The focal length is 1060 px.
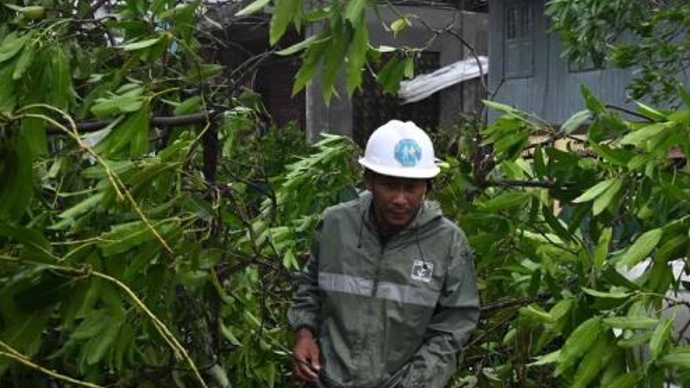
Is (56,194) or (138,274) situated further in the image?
(56,194)

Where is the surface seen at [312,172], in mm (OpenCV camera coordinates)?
(-137, -95, 4710)

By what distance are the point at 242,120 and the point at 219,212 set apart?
23.5 inches

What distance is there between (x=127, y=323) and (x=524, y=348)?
1.65 m

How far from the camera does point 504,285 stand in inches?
161

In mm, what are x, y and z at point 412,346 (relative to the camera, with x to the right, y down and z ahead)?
(219, 488, 3379)

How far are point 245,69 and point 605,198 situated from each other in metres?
1.37

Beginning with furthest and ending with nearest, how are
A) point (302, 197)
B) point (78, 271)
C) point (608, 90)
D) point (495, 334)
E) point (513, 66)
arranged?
point (513, 66) > point (608, 90) > point (302, 197) > point (495, 334) > point (78, 271)

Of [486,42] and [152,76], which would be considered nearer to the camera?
[152,76]

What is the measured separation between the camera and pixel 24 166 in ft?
7.73

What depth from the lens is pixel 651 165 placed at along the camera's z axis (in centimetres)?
319

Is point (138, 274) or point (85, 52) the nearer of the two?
point (138, 274)

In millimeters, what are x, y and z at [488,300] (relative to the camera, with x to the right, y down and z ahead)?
(572, 426, 4183)

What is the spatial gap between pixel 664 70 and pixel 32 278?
6509 mm

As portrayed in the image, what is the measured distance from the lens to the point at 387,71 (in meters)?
3.56

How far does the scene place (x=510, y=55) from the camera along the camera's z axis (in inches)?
705

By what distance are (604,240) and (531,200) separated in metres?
0.80

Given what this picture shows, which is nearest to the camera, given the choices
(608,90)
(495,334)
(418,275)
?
(418,275)

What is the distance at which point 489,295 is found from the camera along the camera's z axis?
4.18 meters

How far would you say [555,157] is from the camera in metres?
3.80

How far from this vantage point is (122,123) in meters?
3.15

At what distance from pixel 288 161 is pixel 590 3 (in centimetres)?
341

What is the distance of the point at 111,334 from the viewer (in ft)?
9.70
